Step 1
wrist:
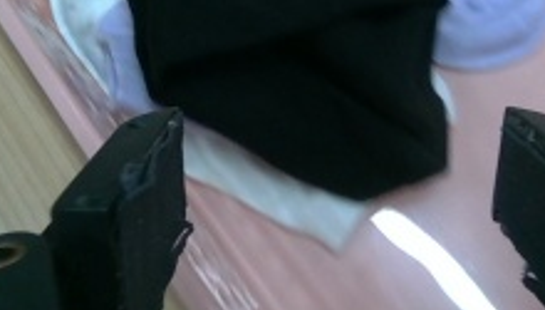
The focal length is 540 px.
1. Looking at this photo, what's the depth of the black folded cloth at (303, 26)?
about 0.213 m
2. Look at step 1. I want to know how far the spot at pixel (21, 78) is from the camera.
about 0.255 m
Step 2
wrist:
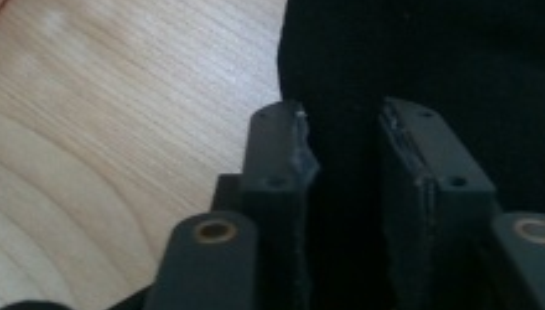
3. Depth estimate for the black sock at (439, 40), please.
about 0.149 m
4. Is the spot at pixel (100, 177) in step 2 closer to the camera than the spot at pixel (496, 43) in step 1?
yes
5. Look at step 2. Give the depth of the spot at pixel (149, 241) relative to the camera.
about 0.157 m
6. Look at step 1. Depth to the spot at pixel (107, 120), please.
about 0.187 m
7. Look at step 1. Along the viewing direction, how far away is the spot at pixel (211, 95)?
about 0.200 m
